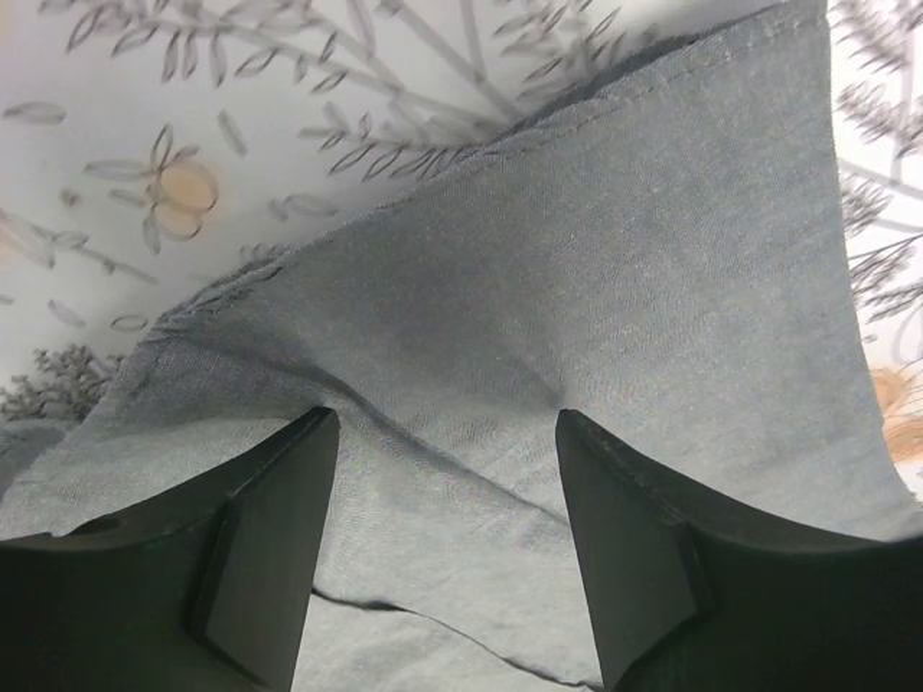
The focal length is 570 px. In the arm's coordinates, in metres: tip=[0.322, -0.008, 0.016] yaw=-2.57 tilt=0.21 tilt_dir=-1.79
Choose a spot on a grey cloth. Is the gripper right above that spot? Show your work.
Grey cloth: pixel (632, 263)
Going straight down, the gripper lands at: (444, 419)
Offset right in the image ≈ 0.043 m
Offset up in the image ≈ 0.044 m
Image right, in the arm's axes = (cos(yaw), sin(yaw)) = (cos(-2.57), sin(-2.57)) = (-0.841, -0.541)
Image up, in the arm's axes = (-sin(yaw), cos(yaw)) = (0.541, -0.841)
Move = offset right × image right + offset up × image up = 0.043 × (-0.841, -0.541) + 0.044 × (0.541, -0.841) = (-0.012, -0.060) m
New position = tip + move = (0.322, -0.008) + (-0.012, -0.060) = (0.310, -0.068) m
Distance to move = √((-0.012)² + (-0.060)²) = 0.061 m
Lined up (within 0.02 m)? 0.061 ≥ 0.02, so no
